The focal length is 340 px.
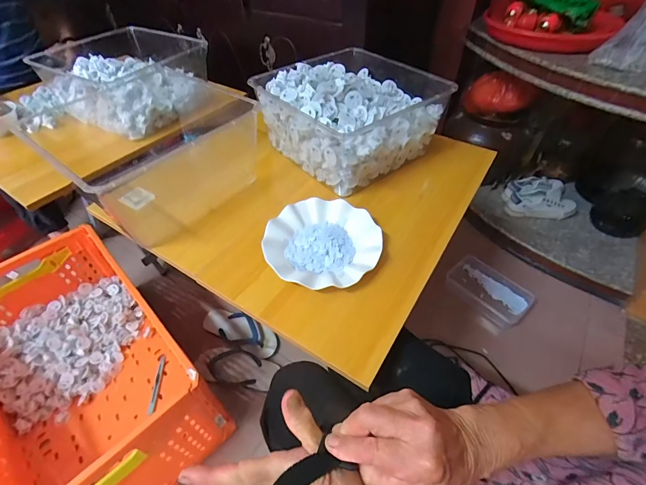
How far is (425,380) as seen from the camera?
0.44m

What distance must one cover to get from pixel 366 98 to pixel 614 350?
96.7 centimetres

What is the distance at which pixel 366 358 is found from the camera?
0.42m

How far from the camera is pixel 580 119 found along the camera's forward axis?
1.13 m

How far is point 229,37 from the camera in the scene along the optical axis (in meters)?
1.11

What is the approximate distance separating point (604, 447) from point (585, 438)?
20 mm

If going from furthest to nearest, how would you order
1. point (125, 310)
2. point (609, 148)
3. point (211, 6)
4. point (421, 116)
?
1. point (609, 148)
2. point (211, 6)
3. point (125, 310)
4. point (421, 116)

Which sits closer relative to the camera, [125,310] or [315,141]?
[315,141]

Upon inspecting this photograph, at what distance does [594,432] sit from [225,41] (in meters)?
1.31

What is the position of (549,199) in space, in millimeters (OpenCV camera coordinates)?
(793, -151, 1178)

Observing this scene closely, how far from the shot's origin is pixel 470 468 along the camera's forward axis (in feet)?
0.90

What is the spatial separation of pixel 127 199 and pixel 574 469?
2.470ft

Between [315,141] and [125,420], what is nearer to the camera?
[315,141]

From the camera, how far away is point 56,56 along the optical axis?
1126 millimetres

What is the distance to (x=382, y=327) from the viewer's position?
17.29 inches

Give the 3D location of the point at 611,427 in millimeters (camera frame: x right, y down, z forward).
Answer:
(260, 167, 303)

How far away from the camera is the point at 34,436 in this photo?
0.81 m

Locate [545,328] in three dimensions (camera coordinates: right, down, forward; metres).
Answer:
(0.647, 0.249, 0.977)

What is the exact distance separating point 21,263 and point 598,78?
4.780ft

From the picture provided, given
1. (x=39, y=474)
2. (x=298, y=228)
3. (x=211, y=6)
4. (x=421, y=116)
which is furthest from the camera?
(x=211, y=6)

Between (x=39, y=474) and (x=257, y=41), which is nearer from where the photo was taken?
(x=39, y=474)

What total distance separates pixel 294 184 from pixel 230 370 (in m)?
0.54

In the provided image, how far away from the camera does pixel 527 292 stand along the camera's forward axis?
1059mm
